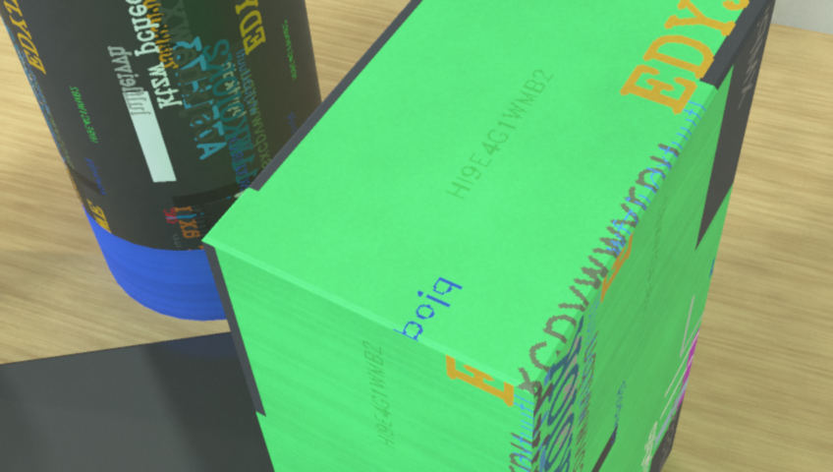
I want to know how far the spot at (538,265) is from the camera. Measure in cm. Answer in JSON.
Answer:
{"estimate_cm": 19.0}
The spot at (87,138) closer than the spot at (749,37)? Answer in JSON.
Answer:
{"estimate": false}
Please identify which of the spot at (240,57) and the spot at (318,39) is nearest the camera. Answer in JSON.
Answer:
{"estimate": "spot at (240,57)"}
